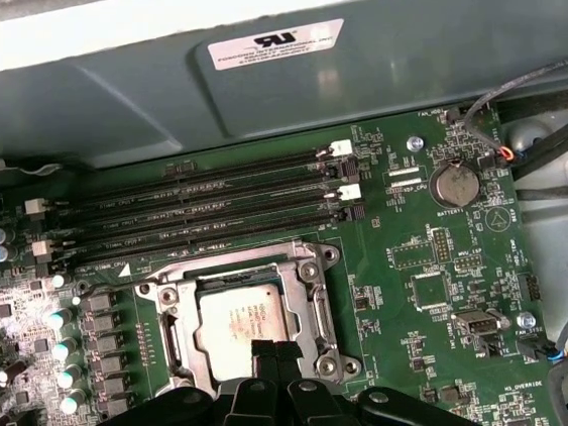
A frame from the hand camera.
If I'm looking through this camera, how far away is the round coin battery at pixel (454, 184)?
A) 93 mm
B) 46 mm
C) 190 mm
C

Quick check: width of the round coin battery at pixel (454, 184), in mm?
22 mm

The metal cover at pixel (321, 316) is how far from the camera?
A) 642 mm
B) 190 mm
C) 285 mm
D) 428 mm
B

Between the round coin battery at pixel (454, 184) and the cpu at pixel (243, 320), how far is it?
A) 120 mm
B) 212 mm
A

